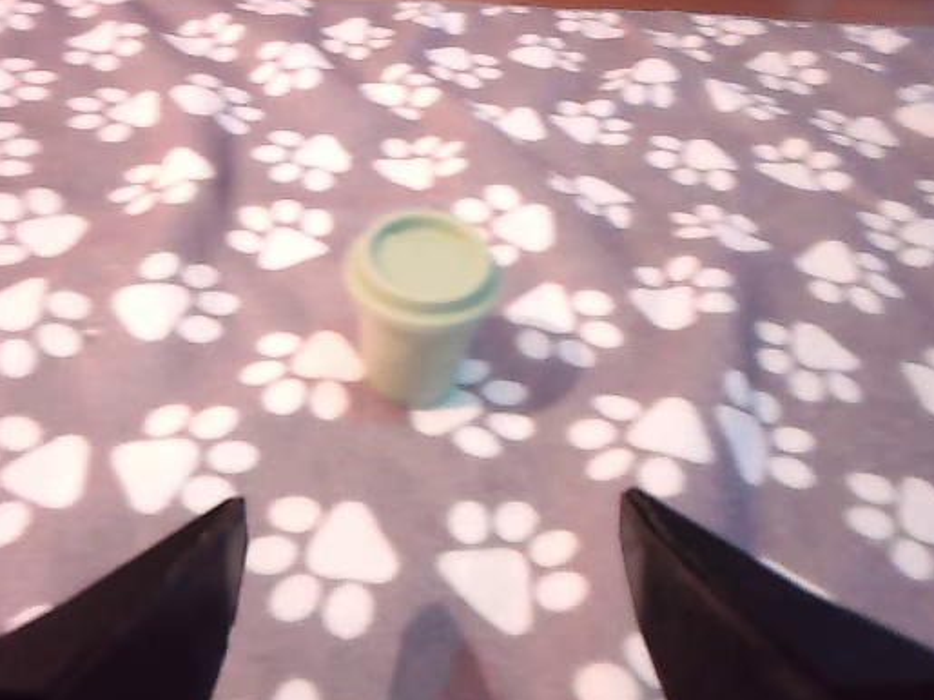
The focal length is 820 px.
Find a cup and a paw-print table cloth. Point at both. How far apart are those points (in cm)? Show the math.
Cup: at (421, 276), depth ≈ 18.7 cm
Paw-print table cloth: at (95, 193), depth ≈ 26.3 cm
Difference across the image ≈ 10.5 cm
Depth difference = 26.3 - 18.7 = 7.6 cm
Distance = √(difference across the image² + depth difference²) = √(10.5² + 7.6²) = 13.0 cm
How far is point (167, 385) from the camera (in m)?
0.209
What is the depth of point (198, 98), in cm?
30.6
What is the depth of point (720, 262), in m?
0.261
